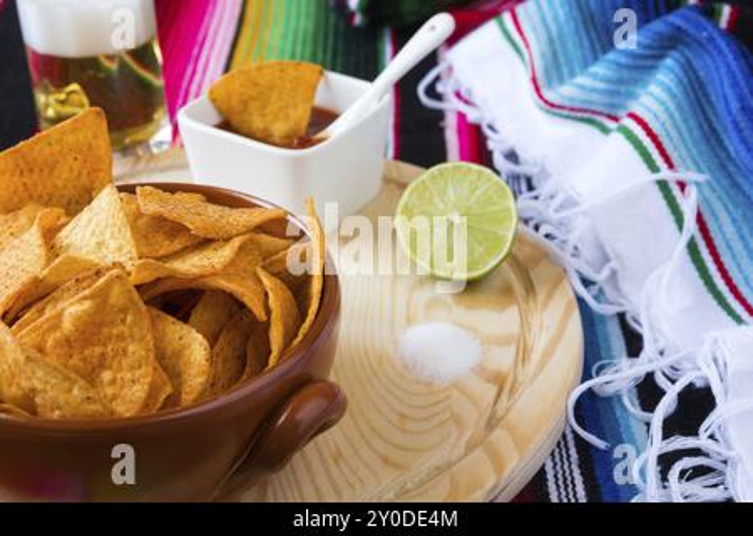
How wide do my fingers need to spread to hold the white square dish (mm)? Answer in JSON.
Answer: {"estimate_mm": 89}
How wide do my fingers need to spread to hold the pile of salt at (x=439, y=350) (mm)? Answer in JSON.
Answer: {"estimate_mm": 34}
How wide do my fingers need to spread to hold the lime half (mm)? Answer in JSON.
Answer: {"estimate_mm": 52}
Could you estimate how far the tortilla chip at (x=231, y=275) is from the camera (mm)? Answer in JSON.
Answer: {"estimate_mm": 586}
